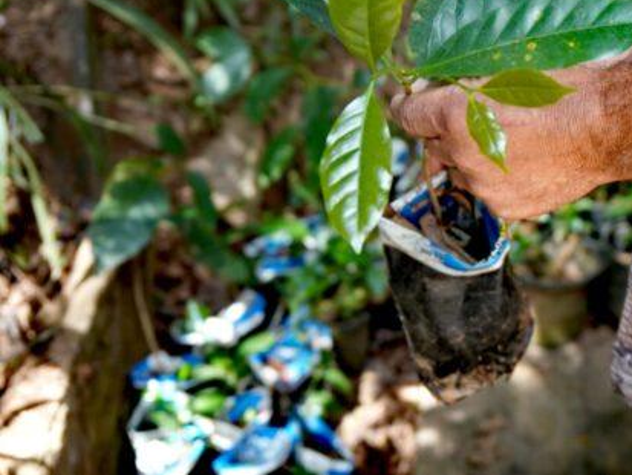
what is distance of the green leaf at pixel x=547, y=34 to the camera
Round it. 74 cm
What would you say the width of the seedling nursery bag at pixel x=455, y=290 is? Round it. 8 cm
